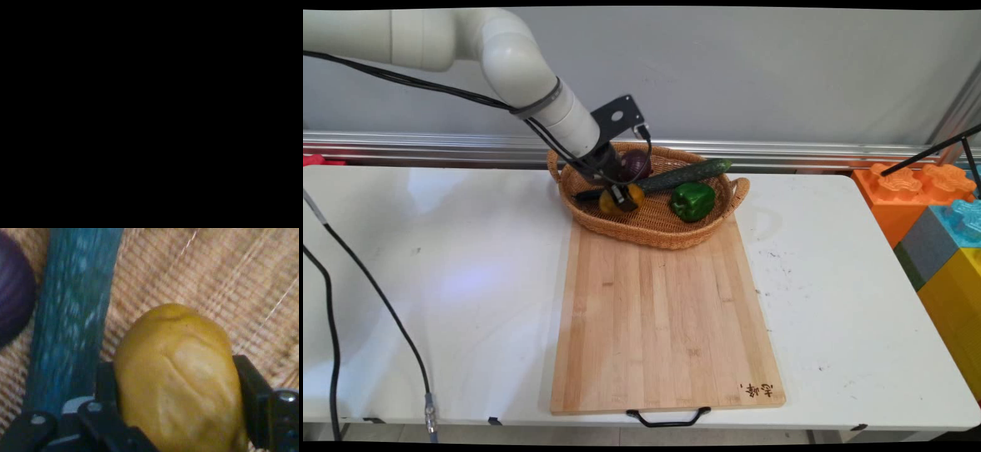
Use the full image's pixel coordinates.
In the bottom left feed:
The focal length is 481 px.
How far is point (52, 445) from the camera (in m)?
0.128
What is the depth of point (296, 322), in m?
0.251
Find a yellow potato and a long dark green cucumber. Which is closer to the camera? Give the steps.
Yellow potato: pixel (178, 373), depth ≈ 15.6 cm
Long dark green cucumber: pixel (81, 273), depth ≈ 22.3 cm
Compare the depths: 15.6 < 22.3
Closer: yellow potato
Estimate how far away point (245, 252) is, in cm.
26.0
